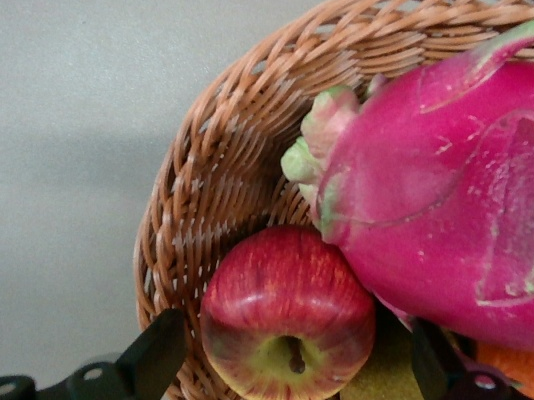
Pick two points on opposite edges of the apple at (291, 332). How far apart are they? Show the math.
True size ≈ 7.2 cm
Edge pixels: (233, 248), (334, 393)
Size in pixels = sqrt((334 - 233)^2 + (393 - 248)^2) = 177 px
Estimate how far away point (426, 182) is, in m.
0.115
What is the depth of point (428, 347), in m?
0.127
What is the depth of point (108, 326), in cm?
23.7
